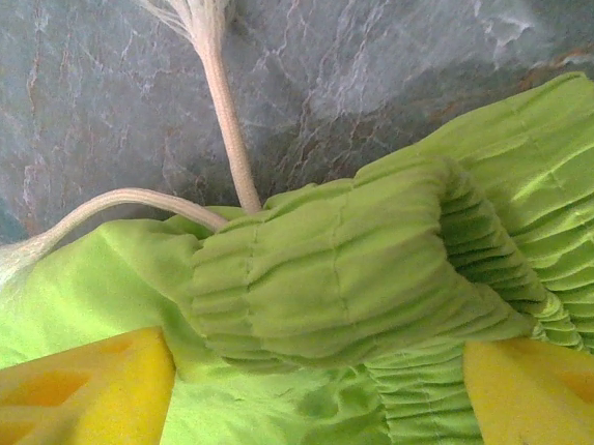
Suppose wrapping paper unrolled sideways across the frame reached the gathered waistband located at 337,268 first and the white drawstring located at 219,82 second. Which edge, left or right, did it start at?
right
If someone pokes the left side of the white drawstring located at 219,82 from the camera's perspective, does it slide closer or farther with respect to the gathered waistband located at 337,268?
closer
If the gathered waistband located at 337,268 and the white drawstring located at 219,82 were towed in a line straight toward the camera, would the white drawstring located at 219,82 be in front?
no
